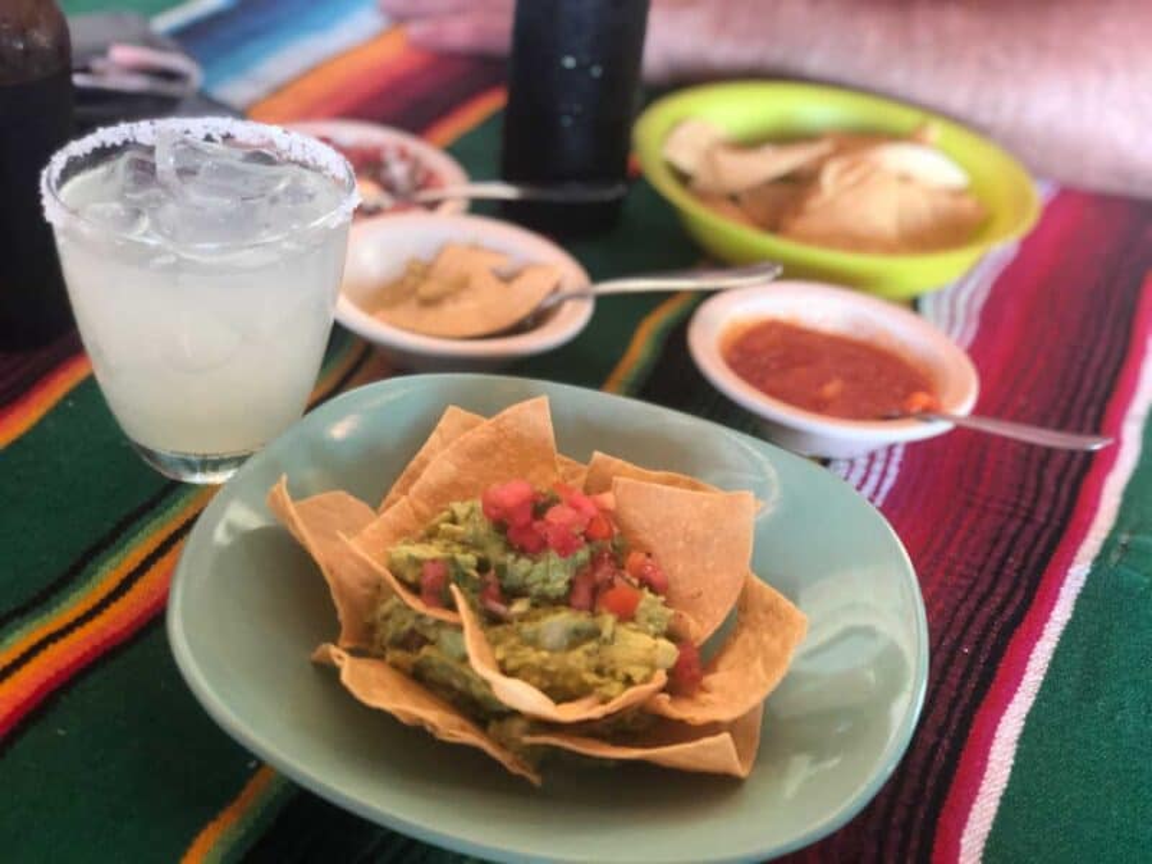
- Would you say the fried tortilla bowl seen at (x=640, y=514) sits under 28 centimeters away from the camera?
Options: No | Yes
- No
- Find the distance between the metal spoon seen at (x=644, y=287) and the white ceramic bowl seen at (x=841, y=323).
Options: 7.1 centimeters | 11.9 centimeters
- 7.1 centimeters
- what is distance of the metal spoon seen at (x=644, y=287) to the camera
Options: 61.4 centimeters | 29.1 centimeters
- 61.4 centimeters
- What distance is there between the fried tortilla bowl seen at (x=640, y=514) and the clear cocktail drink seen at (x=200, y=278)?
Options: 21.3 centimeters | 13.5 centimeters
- 13.5 centimeters
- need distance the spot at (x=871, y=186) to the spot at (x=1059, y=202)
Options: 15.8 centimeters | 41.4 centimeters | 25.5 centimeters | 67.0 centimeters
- 15.8 centimeters
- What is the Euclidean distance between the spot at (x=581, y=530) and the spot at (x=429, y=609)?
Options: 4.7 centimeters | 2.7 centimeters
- 4.7 centimeters
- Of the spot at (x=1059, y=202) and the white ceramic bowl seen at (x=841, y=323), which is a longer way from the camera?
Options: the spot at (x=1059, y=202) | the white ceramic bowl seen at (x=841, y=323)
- the spot at (x=1059, y=202)
